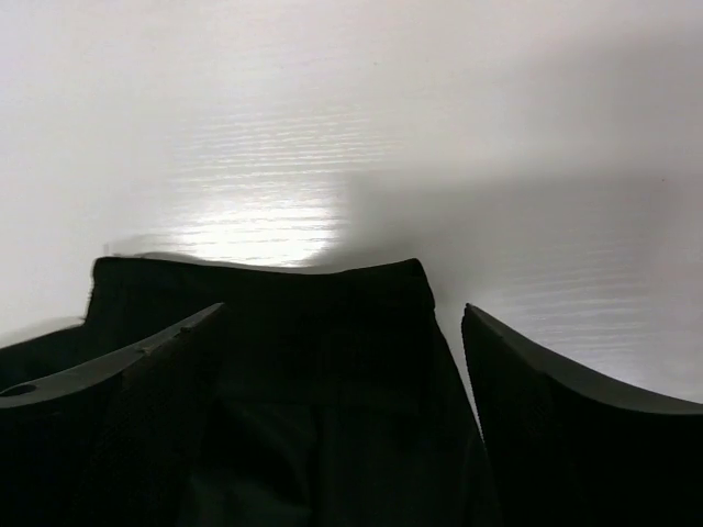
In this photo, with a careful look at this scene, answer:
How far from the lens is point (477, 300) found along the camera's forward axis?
0.18 m

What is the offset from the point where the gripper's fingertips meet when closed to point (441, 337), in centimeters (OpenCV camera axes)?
(3.9, 1.3, 2.9)

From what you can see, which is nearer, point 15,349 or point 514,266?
point 514,266

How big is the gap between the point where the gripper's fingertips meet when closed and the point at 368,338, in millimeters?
35

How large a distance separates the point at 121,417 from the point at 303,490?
13.6cm

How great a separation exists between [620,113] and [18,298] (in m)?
0.29

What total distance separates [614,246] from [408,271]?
0.08 metres

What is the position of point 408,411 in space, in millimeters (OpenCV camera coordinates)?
(20, 64, 182)

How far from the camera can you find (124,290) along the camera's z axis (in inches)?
7.72

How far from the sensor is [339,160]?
0.18m

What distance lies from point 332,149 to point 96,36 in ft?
0.39

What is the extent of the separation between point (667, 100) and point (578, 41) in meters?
0.04

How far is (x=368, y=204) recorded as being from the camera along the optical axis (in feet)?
0.59

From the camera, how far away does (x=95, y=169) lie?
199 mm

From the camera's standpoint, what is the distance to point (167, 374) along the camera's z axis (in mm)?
104

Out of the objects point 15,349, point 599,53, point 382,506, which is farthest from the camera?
point 15,349

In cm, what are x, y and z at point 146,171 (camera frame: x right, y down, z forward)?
(-9.8, -4.0, 19.5)

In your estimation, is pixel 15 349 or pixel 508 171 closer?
pixel 508 171

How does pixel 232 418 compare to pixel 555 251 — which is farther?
pixel 232 418

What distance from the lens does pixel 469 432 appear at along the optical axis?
0.18 meters

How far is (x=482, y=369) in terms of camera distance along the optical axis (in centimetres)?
12.6

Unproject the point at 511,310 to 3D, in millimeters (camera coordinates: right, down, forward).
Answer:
(62, 20, 177)

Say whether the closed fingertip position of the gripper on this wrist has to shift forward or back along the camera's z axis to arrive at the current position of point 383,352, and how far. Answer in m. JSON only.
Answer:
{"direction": "forward", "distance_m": 0.031}

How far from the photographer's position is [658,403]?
6.8cm

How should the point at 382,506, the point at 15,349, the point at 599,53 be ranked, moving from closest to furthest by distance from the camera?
the point at 599,53 < the point at 382,506 < the point at 15,349

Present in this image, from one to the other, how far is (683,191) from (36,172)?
28.1 cm

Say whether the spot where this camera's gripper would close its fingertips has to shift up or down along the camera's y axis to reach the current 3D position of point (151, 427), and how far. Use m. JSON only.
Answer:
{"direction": "down", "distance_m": 0.019}
